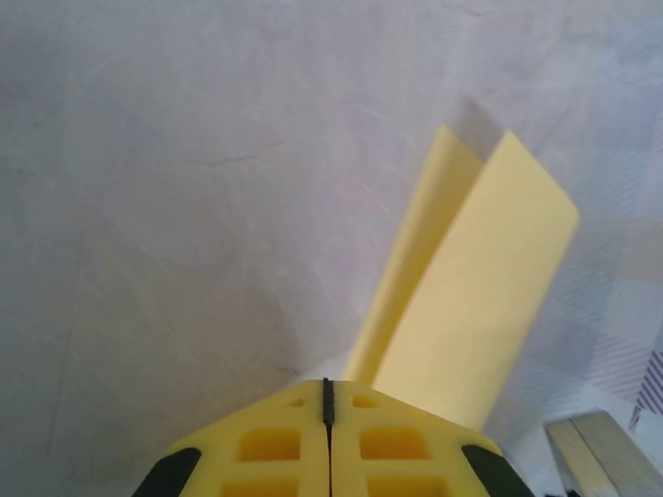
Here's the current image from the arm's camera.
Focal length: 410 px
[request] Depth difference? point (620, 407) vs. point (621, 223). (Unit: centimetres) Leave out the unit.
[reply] 18.6
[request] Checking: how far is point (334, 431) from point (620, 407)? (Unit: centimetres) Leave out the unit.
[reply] 52.2
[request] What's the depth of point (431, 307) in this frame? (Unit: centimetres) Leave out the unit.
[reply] 12.7
